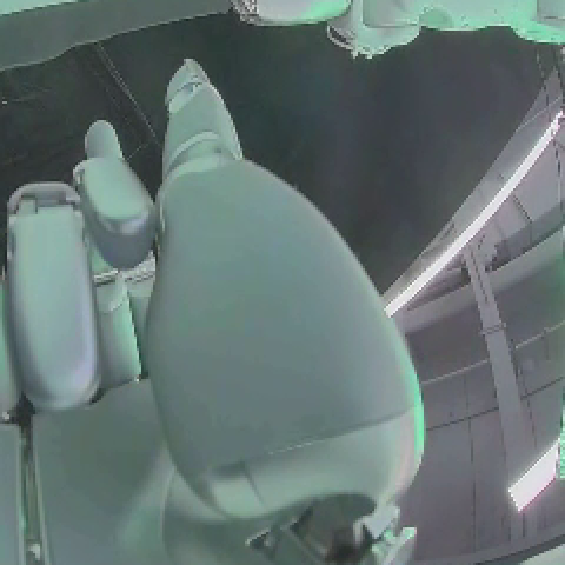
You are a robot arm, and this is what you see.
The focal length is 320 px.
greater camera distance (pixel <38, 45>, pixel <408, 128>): Pixel <408, 128>.
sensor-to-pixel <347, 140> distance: 1.010 m.
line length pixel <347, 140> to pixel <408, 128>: 0.215 m.
